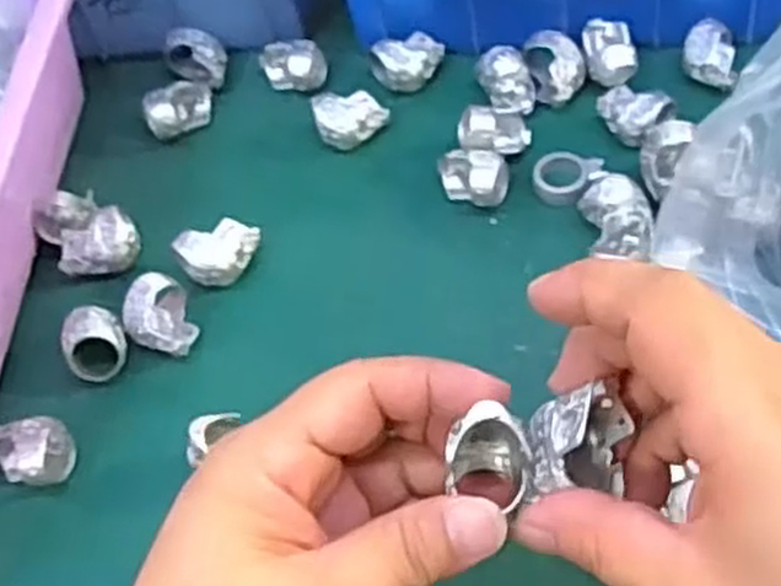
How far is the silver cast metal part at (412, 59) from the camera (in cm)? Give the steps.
Endpoints: (369, 56), (445, 56)
Real size ≈ 3.9 cm
Size in pixels = 445 - 369 = 76 px
Focal length ≈ 940 px
Depth = focal length × real size / size in pixels = 940 × 3.9 / 76 = 48.2 cm
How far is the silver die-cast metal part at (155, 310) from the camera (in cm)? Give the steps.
Endpoints: (161, 273), (161, 354)
Real size ≈ 3.5 cm
Size in pixels = 354 - 273 = 81 px
Depth = focal length × real size / size in pixels = 940 × 3.5 / 81 = 40.6 cm
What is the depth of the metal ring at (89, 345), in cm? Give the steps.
Endpoints: (93, 305), (93, 384)
Real size ≈ 3.4 cm
Size in pixels = 384 - 305 = 79 px
Depth = focal length × real size / size in pixels = 940 × 3.4 / 79 = 40.5 cm
